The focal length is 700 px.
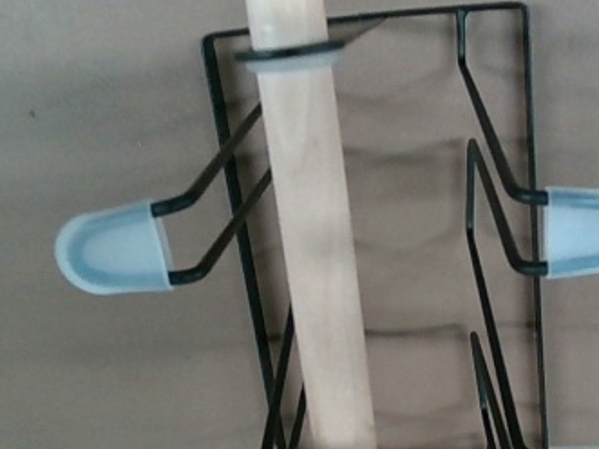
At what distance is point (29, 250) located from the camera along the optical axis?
1.129 ft

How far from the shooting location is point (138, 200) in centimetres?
32.7

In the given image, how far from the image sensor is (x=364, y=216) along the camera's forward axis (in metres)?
0.311

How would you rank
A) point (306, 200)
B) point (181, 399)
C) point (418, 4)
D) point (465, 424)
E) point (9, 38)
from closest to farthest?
point (306, 200) → point (418, 4) → point (9, 38) → point (465, 424) → point (181, 399)

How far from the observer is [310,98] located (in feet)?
0.420

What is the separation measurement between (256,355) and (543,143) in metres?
0.166

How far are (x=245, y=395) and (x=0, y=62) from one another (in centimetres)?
18.4

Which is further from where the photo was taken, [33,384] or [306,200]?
[33,384]

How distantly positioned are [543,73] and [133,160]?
0.592 ft

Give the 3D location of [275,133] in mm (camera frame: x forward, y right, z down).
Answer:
(131, -4, -17)

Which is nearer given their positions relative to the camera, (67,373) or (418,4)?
(418,4)

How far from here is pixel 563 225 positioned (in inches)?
5.90

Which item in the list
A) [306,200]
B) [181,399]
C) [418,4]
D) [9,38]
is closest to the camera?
[306,200]

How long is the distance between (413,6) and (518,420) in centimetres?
20.0

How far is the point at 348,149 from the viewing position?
11.93 inches

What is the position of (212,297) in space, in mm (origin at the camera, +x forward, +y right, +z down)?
(336, -39, 34)

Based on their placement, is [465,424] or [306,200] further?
[465,424]

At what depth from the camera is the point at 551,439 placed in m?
0.330

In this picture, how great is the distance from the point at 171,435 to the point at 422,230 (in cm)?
16.7

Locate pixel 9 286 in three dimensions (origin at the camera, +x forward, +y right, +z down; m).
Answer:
(0.352, -0.134, 0.030)

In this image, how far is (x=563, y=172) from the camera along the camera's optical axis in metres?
0.289

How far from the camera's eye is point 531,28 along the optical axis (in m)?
0.274

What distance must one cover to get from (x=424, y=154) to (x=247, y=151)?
0.252 feet
